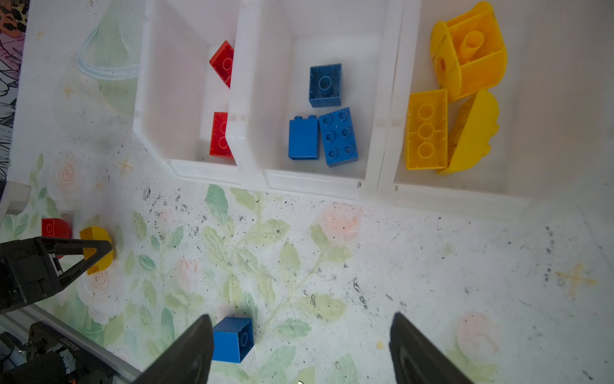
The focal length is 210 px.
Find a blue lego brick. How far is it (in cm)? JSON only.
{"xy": [325, 75], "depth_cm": 22.2}
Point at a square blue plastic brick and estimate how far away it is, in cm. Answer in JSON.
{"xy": [233, 331], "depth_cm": 24.0}
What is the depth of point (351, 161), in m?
0.223
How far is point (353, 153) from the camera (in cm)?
21.0
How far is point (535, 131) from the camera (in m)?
0.166
